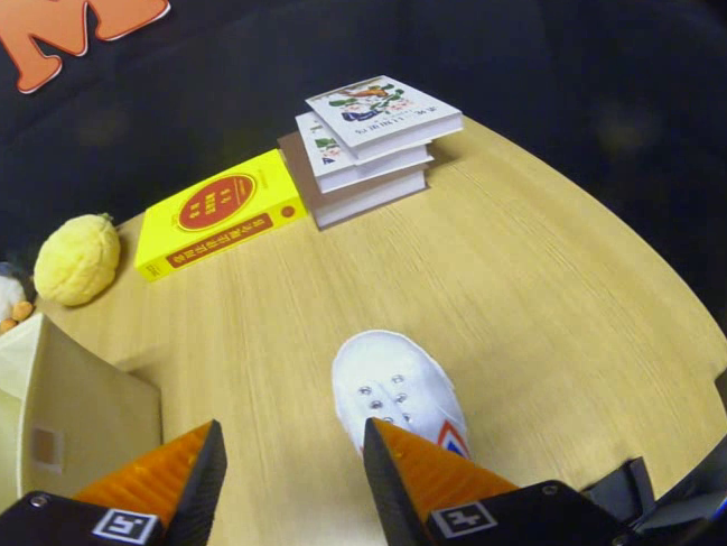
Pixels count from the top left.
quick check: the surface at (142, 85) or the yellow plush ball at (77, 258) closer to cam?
the yellow plush ball at (77, 258)
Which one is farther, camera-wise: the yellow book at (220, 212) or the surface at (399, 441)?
the yellow book at (220, 212)
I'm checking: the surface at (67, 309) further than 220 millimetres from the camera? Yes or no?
yes
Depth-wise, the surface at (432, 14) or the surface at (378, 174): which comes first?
the surface at (378, 174)
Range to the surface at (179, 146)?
~637 millimetres
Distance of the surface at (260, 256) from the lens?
~456 millimetres
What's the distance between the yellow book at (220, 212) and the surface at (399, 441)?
~449 millimetres
